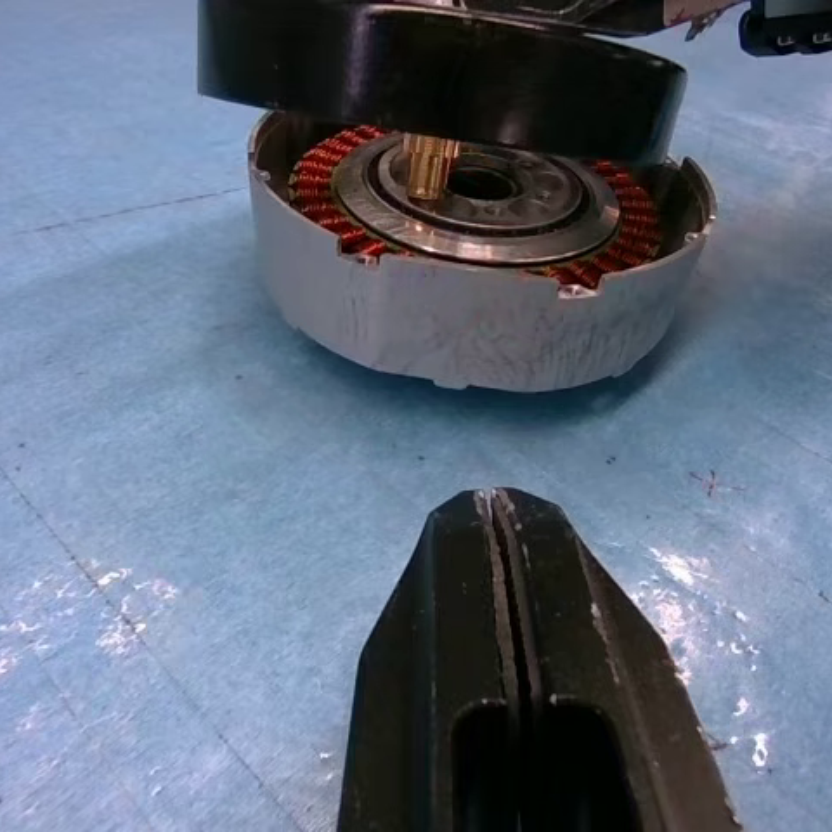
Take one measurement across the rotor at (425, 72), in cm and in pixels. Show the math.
Real span ~ 7.8 cm
Edges: (199, 40), (676, 108)
Span in pixels = sqrt((676 - 199)**2 + (108 - 40)**2) = 482 px
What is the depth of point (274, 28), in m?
0.096
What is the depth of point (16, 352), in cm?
13.5
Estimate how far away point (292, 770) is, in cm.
8.8
